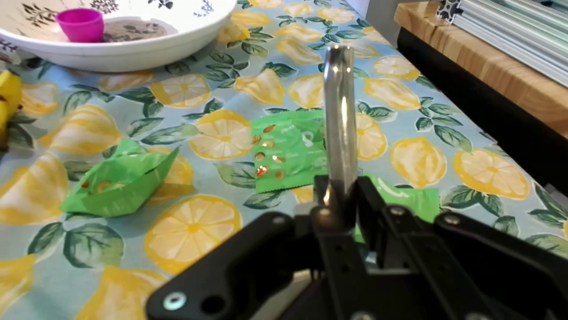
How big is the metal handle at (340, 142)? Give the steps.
True size ≈ 8.0 cm
Opposite edges: (337, 44), (343, 207)
Size in pixels = √((343 − 337)² + (207 − 44)²) = 163 px
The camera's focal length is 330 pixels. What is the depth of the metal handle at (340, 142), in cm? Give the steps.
Depth = focal length × true size ÷ size in pixels = 330 × 8.0 ÷ 163 = 16.2 cm
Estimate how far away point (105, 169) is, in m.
0.278
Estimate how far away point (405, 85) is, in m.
0.481
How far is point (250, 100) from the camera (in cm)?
40.9
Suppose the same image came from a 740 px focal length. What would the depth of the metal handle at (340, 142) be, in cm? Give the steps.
Depth = focal length × true size ÷ size in pixels = 740 × 8.0 ÷ 163 = 36.3 cm
